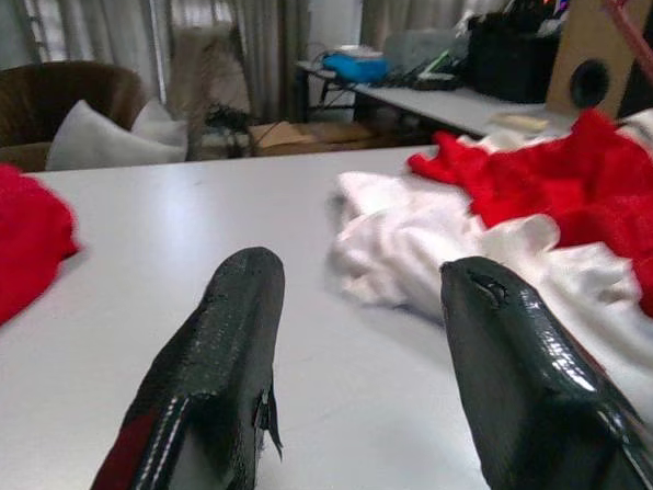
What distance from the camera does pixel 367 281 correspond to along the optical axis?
385 mm

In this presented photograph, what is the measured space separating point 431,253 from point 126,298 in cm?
24.8

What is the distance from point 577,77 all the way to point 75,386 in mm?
1174

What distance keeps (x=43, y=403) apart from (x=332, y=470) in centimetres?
17.5

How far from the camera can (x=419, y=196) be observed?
0.52 m

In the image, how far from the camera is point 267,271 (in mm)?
86

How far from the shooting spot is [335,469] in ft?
0.75

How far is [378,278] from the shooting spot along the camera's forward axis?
377mm

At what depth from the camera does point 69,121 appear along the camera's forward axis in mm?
1188

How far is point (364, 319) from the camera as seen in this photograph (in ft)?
1.13

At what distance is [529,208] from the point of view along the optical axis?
504 millimetres

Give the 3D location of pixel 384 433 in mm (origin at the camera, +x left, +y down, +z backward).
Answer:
(-32, 106, -249)

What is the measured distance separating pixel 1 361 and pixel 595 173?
23.14 inches

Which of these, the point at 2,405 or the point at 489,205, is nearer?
the point at 2,405

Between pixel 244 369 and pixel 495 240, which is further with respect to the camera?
pixel 495 240

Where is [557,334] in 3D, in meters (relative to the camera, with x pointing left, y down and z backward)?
(-0.035, 0.014, -0.066)

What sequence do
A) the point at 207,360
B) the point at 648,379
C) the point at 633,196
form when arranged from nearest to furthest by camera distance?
the point at 207,360, the point at 648,379, the point at 633,196

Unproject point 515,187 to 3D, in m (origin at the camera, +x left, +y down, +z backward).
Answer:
(-0.246, -0.074, -0.574)

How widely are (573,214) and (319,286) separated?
244mm

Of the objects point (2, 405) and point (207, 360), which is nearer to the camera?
point (207, 360)

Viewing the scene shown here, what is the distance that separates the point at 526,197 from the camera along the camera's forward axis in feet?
1.76

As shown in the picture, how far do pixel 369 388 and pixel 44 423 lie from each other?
189 millimetres

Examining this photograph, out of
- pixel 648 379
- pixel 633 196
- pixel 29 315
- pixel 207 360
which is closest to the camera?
pixel 207 360
